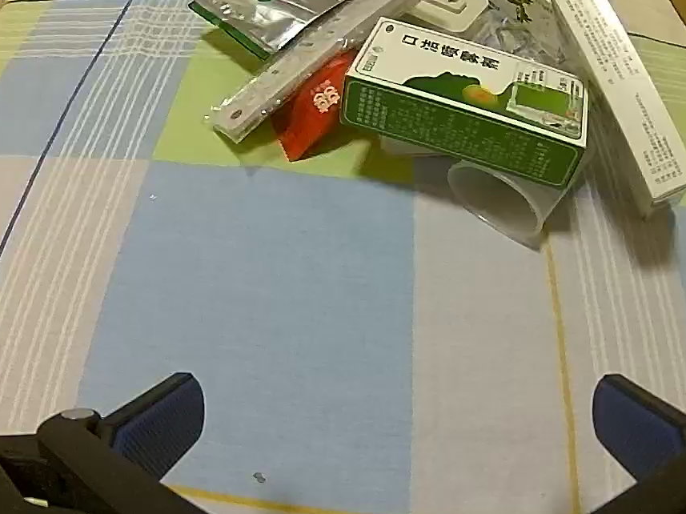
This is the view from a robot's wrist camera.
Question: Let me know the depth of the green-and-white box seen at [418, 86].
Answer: 26.3 centimetres

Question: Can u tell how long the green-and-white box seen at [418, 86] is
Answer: 11.1 centimetres

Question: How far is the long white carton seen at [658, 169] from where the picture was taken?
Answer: 25.3 centimetres

